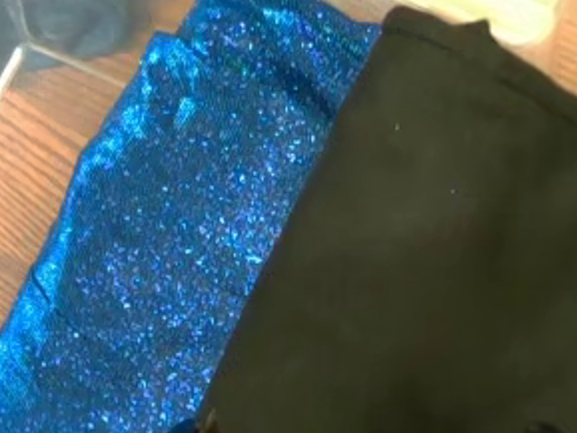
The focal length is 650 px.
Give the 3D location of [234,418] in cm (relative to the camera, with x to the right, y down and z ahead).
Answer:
(-1.8, 7.0, 22.9)

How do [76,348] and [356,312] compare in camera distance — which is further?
[76,348]

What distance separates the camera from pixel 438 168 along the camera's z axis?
0.209 m

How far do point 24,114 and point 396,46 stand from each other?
0.231 m

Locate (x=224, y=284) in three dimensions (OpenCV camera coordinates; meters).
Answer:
(-0.023, 0.026, 0.252)

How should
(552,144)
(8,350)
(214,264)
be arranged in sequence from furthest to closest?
(8,350) > (214,264) > (552,144)

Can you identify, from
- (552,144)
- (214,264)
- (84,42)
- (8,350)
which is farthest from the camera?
(84,42)

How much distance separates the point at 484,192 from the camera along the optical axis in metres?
0.207

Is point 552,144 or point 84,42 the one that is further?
point 84,42

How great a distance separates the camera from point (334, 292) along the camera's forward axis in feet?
0.716

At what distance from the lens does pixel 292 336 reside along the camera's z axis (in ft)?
0.730

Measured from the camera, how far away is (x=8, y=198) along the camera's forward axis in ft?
1.189

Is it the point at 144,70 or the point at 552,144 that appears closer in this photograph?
the point at 552,144

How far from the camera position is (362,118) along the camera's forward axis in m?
0.219

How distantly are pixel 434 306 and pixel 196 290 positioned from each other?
9.5 cm

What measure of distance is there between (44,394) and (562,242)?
21.0 cm

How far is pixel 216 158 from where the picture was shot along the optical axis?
261mm

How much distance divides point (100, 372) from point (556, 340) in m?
0.174

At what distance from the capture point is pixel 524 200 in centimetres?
21.1

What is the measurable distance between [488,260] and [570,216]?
0.036 m

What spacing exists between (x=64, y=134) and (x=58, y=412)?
153 mm

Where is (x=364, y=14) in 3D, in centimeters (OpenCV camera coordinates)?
(3.0, -7.9, 25.3)

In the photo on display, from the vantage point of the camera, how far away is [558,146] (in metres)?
0.213
